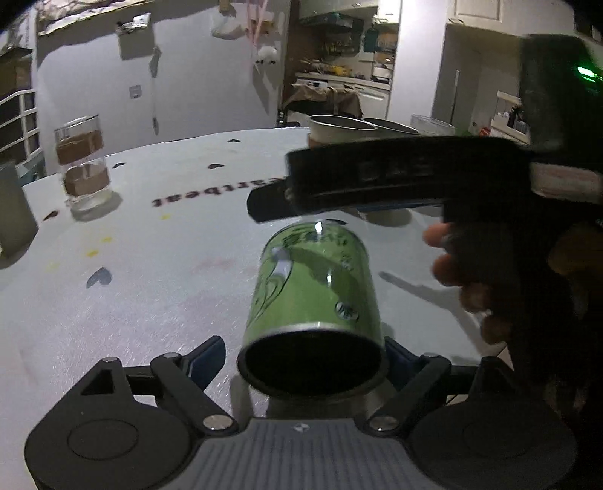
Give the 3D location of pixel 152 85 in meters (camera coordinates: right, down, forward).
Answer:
(-0.611, -0.780, 0.845)

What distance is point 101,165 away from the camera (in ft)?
1.004

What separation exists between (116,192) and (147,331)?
0.962ft

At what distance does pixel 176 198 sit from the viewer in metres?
0.336

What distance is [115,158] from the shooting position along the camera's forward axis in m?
0.482

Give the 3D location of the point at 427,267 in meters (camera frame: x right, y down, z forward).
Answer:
(0.128, -0.008, 0.264)

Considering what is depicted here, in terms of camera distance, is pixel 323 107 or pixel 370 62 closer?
pixel 323 107

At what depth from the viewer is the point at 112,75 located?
2.365 ft

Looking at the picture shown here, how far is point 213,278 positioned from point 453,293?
216 millimetres

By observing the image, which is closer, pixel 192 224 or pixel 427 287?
pixel 427 287

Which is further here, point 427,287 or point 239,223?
point 239,223

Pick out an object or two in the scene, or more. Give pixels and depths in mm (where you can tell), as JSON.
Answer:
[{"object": "white table", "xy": [151, 302], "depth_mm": 201}, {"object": "green tin cup", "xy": [313, 298], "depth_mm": 113}, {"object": "grey cup", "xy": [13, 211]}]

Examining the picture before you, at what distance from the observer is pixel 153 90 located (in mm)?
862

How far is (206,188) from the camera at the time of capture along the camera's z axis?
36.1 cm

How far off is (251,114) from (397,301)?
1.234m

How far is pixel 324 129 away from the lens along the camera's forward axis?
276 millimetres

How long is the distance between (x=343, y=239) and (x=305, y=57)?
3.666 meters

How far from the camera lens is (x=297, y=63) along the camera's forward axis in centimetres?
270.2
